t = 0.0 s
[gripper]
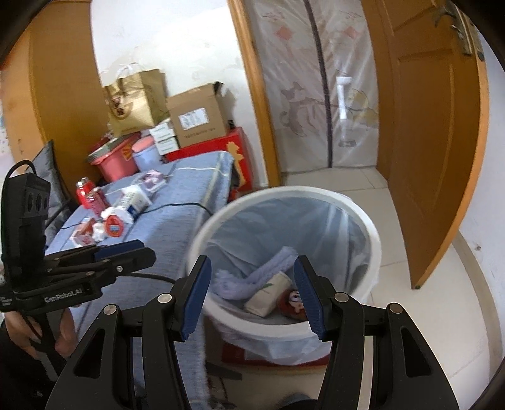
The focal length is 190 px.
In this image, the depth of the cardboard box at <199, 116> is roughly 79.1 cm.
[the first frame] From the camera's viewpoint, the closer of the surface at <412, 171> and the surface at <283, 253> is the surface at <283, 253>.
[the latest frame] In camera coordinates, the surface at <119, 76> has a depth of 62.4 cm.
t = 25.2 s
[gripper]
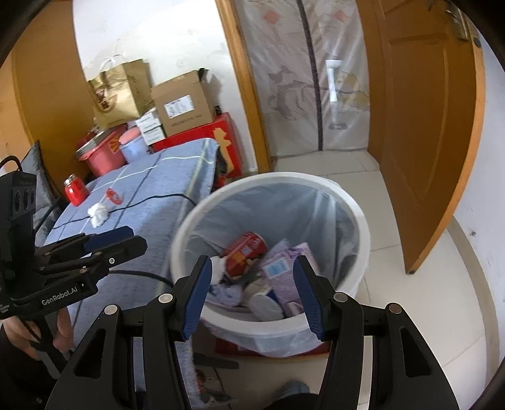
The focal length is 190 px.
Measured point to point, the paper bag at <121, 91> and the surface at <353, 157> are 146.6 cm apart.
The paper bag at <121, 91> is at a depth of 61.3 cm.
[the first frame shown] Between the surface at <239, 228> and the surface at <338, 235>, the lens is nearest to the surface at <338, 235>.
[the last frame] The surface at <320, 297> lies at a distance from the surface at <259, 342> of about 14.7 cm.
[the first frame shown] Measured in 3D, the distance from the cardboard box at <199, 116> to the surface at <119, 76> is 52.3 cm.
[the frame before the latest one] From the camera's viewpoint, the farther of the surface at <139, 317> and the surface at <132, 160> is the surface at <132, 160>.
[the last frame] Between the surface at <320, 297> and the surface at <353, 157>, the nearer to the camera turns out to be the surface at <320, 297>.
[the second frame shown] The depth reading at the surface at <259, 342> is 17.6 cm.
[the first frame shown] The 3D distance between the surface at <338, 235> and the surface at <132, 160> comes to 111.1 cm.
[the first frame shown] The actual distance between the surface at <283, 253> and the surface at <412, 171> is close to 79.8 cm.
